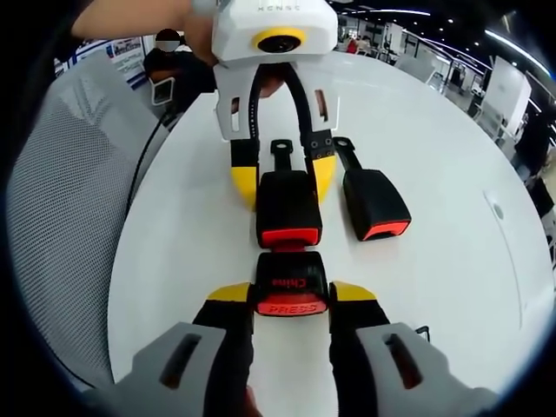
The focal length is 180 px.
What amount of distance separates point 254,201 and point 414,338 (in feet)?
0.50

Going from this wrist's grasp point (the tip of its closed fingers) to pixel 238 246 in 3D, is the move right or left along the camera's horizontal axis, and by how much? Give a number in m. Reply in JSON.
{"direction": "left", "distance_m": 0.044}

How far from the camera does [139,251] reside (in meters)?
0.15

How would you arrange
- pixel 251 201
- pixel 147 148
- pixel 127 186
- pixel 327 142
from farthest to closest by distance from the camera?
pixel 147 148
pixel 127 186
pixel 251 201
pixel 327 142

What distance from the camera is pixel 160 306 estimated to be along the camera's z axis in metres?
0.12

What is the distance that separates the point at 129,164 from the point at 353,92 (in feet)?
1.65

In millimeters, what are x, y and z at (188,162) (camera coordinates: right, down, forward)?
(-132, -65, 229)

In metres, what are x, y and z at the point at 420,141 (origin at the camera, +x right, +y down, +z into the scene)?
(0.267, -0.131, 0.266)

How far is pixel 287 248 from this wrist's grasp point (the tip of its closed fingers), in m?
0.04

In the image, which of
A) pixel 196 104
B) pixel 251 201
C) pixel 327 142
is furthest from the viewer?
pixel 196 104

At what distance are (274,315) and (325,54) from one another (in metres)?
0.19

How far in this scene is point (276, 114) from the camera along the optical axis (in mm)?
298

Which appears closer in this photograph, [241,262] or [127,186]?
[241,262]

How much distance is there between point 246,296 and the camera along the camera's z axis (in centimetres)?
8.9

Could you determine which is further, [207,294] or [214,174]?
[214,174]

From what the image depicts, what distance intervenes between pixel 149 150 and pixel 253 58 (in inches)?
9.67

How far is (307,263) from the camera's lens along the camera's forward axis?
0.409 feet

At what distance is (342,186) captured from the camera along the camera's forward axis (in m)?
0.20

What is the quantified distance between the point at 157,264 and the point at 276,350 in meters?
0.13

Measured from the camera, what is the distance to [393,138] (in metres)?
0.26

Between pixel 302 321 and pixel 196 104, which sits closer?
pixel 302 321

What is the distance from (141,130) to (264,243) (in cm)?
27.4

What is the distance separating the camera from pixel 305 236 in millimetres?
139

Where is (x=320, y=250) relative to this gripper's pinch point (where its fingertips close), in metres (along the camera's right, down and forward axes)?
(0.028, -0.025, 0.031)

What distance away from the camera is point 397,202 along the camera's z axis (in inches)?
5.71

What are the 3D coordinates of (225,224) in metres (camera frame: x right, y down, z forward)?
(-0.056, 0.015, 0.172)

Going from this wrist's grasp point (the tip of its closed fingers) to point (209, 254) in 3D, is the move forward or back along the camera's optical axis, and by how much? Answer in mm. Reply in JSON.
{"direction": "forward", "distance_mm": 29}
